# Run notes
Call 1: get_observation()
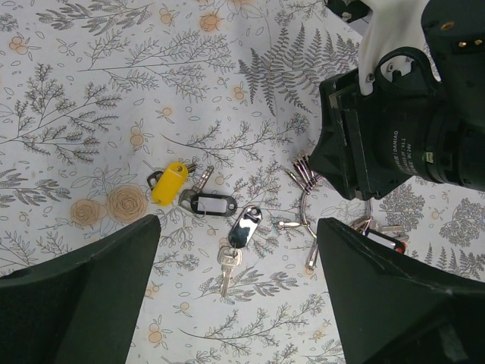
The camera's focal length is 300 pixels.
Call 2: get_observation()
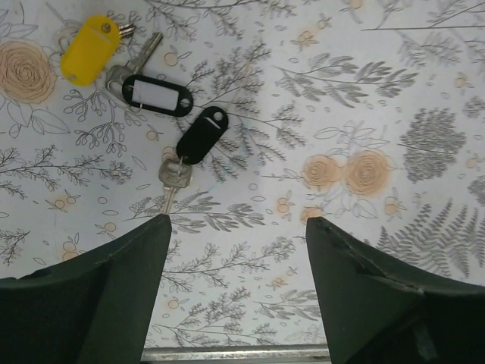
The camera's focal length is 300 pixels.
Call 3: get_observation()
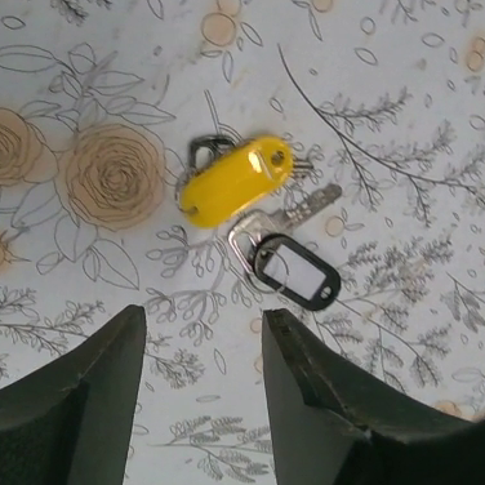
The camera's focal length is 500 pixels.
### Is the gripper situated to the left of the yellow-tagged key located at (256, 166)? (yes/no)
Yes

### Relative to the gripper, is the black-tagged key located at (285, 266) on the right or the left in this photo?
Right

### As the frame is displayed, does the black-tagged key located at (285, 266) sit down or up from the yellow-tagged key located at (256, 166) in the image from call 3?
Down

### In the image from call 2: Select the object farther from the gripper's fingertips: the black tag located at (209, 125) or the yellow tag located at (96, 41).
The yellow tag

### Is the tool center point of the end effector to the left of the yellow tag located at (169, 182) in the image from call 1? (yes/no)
No

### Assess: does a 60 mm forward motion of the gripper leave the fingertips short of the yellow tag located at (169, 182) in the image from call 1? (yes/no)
Yes

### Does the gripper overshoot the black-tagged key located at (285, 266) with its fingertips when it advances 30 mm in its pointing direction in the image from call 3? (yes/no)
No

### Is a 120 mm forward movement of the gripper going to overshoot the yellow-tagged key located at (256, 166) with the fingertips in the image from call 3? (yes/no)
Yes

